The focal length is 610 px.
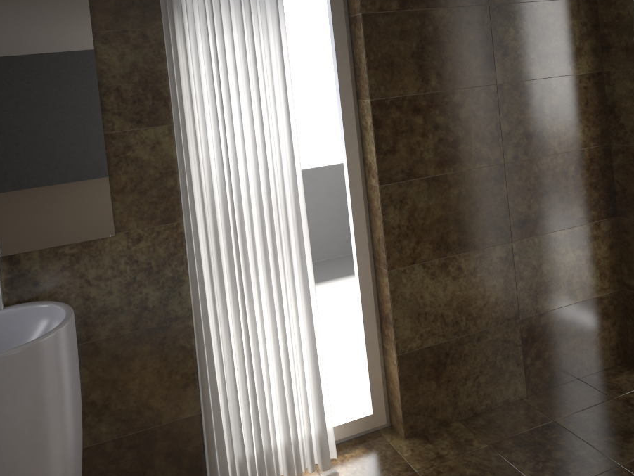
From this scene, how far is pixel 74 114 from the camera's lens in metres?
2.03

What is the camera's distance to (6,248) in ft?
6.74

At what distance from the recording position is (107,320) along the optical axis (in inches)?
88.3

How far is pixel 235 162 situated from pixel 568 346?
6.09ft

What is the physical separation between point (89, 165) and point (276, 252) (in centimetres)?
76

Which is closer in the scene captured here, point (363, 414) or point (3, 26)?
point (3, 26)

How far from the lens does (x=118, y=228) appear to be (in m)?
2.18

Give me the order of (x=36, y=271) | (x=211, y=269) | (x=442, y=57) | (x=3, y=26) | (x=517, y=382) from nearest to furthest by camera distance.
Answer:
(x=3, y=26), (x=36, y=271), (x=211, y=269), (x=442, y=57), (x=517, y=382)

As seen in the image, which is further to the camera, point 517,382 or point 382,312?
point 517,382

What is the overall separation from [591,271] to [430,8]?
4.91ft

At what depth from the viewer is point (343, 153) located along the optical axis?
259cm

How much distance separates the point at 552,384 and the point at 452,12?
178cm

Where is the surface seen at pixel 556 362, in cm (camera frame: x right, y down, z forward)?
(111, 55, 306)

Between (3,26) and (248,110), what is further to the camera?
(248,110)

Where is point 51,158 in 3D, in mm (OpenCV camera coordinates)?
(-902, -263, 2040)

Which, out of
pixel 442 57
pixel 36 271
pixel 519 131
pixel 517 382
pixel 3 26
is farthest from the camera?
pixel 517 382

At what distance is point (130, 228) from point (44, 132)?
0.45 metres

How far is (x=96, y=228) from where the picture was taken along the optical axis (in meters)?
2.15

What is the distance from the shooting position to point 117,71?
6.76 ft

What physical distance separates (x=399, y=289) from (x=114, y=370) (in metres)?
1.15

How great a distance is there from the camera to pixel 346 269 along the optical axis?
200 inches

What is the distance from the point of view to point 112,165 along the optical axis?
2.13 metres

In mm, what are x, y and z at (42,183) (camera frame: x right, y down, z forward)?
(-929, -180, 2048)
